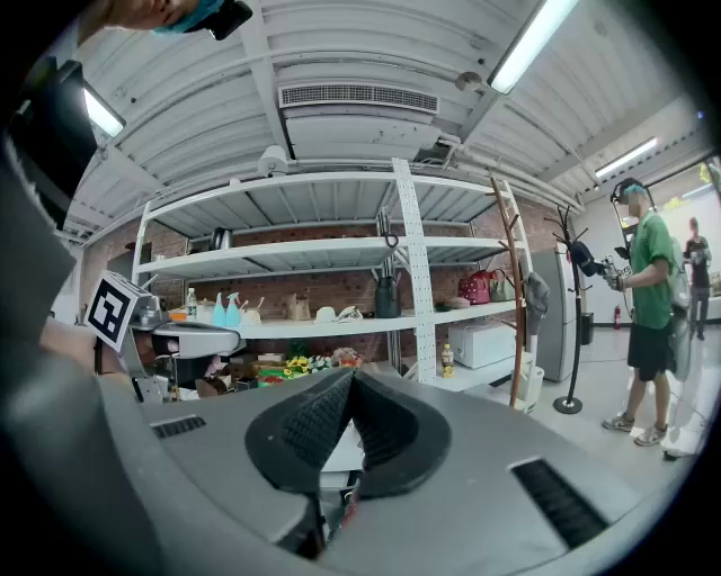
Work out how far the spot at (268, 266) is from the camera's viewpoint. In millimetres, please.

The spot at (268, 266) sits about 1194 millimetres away.

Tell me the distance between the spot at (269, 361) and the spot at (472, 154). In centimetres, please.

Roughly 270.5 centimetres.

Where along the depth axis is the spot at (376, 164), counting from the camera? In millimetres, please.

The spot at (376, 164) sits about 1474 millimetres away.

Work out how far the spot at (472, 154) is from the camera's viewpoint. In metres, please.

Depth: 1.291 metres.

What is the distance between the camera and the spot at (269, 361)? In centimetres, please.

Roughly 118.3 centimetres from the viewpoint.

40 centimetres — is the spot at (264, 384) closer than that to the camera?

no

